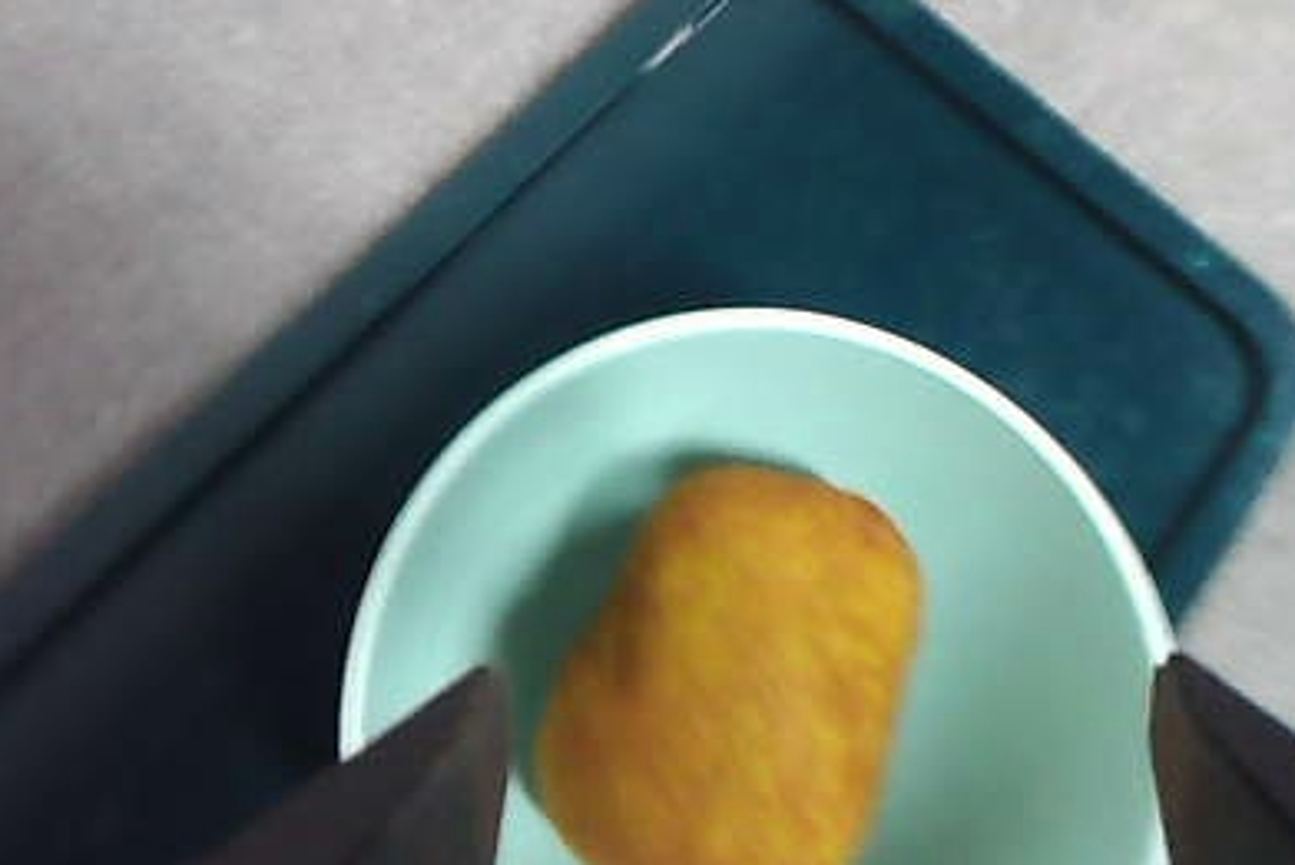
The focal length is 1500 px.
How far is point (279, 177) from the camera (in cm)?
29.0
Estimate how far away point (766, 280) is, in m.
0.30
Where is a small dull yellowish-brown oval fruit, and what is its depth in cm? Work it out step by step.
Location: (736, 691)
Opposite edges: (589, 629), (890, 759)
Size in the image = sqrt((890 - 589)^2 + (759 - 629)^2) = 328 px
True size: about 5.2 cm
Depth = focal length * true size / size in the image = 1500 * 5.2 / 328 = 23.8 cm
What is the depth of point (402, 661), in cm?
21.8
